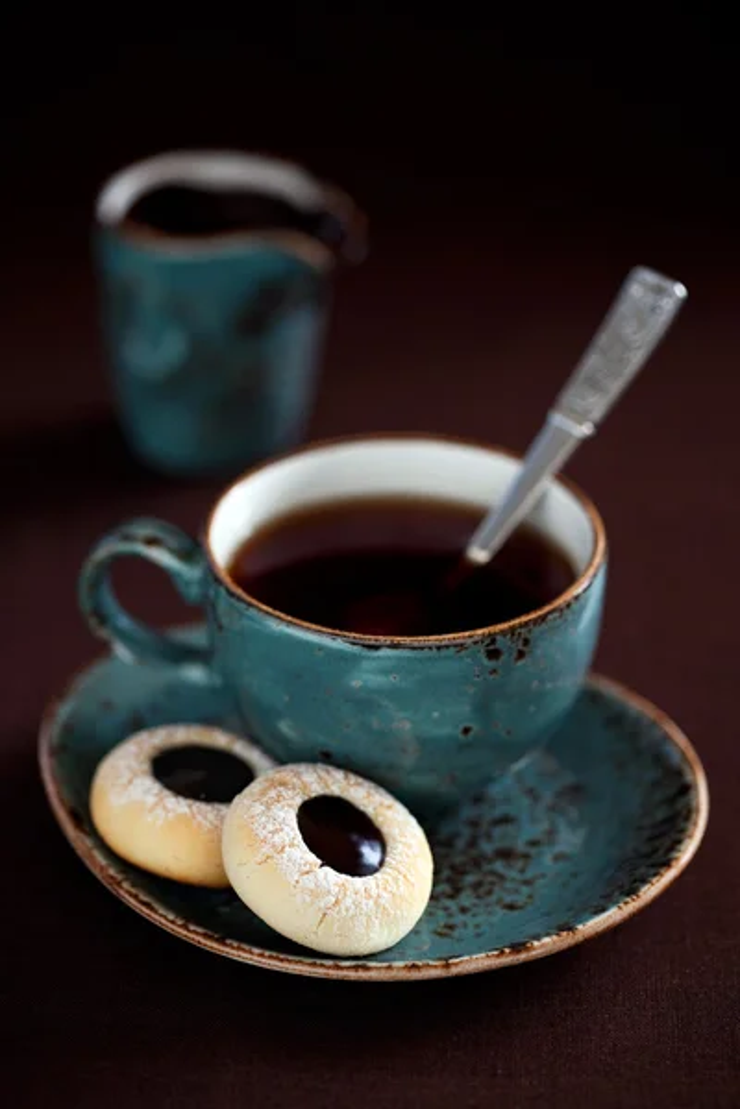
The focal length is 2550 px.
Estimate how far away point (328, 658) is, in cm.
55.1
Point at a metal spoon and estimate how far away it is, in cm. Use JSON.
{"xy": [585, 396], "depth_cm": 60.7}
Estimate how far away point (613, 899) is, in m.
0.55
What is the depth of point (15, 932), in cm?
56.9
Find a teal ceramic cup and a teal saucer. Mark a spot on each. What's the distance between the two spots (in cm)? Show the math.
Teal ceramic cup: at (372, 677), depth ≈ 55.0 cm
Teal saucer: at (485, 854), depth ≈ 58.4 cm
Offset in the image plane ≈ 5.0 cm
Depth offset = 58.4 − 55.0 = 3.4 cm
Total distance = √(offset in the image plane² + depth offset²) = √(5.0² + 3.4²) = 6.0 cm
